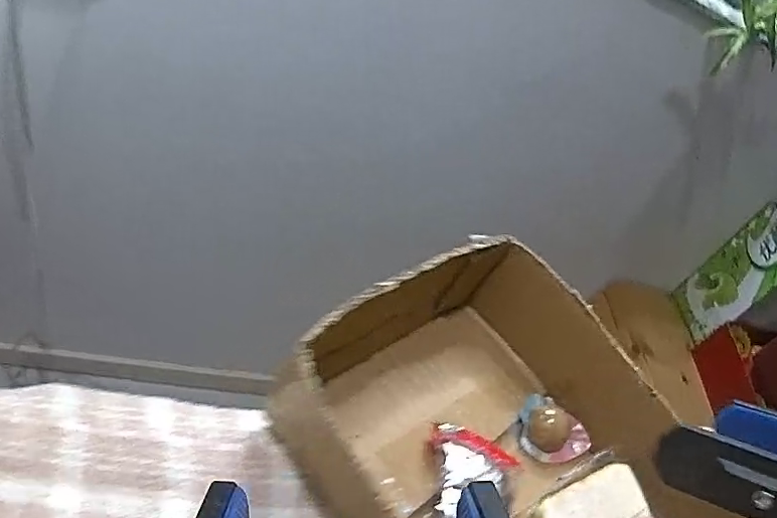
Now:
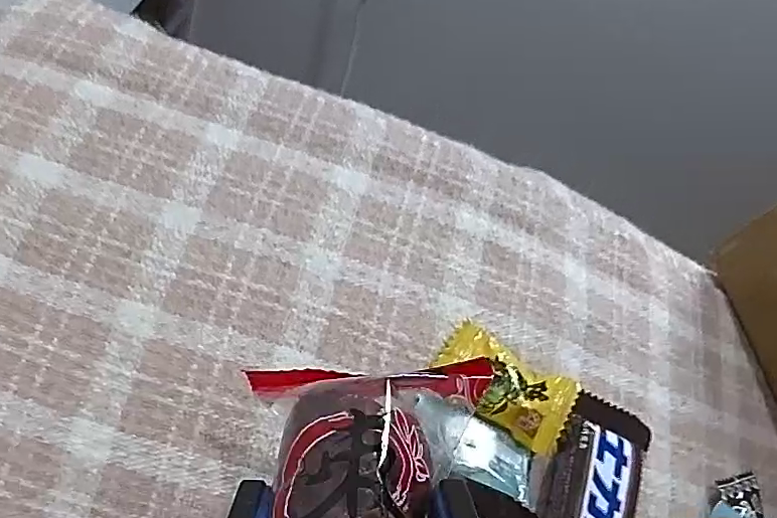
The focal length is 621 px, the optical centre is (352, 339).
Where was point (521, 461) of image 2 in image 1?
out of view
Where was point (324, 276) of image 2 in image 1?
out of view
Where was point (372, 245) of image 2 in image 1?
out of view
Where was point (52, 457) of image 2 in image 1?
out of view
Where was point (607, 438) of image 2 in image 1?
out of view
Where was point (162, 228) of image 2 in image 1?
out of view
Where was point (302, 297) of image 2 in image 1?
out of view
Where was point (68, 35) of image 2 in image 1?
out of view
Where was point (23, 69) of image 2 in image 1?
out of view
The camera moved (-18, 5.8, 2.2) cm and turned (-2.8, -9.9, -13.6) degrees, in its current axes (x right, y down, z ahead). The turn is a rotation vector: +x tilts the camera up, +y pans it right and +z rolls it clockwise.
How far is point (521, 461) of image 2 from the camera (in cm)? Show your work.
Same point in image 1: out of view, so can't triangulate
Depth ~ 19.0 cm
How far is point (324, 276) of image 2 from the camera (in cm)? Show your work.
Same point in image 1: out of view, so can't triangulate
Depth ~ 19.9 cm
